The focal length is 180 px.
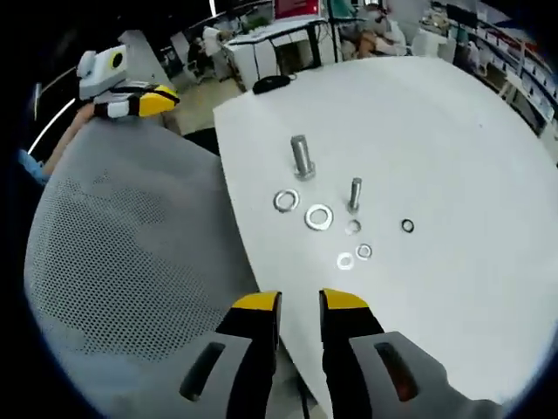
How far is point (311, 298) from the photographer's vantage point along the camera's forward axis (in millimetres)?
188

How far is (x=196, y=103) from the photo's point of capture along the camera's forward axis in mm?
2645

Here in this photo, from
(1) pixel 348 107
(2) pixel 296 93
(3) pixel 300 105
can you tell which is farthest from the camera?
(2) pixel 296 93

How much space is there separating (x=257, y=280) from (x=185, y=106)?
12.217 feet

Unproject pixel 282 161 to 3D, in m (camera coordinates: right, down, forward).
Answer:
(-0.014, -0.081, 0.295)

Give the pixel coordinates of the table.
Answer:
[454, 131]

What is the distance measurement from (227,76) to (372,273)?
14.127 feet

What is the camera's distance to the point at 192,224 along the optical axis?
22.8 centimetres

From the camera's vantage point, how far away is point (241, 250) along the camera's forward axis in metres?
0.267

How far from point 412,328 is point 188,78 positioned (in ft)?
17.003

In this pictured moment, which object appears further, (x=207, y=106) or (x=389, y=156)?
(x=207, y=106)

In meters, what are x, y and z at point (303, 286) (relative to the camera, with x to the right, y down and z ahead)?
(0.015, 0.086, 0.197)

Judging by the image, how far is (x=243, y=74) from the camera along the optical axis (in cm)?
181.7

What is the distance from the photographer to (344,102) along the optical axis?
1.136 feet

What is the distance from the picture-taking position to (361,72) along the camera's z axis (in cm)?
42.3

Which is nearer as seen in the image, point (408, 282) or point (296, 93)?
point (408, 282)

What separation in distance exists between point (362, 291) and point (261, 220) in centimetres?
15.8

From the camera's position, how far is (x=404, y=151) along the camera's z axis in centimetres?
25.3
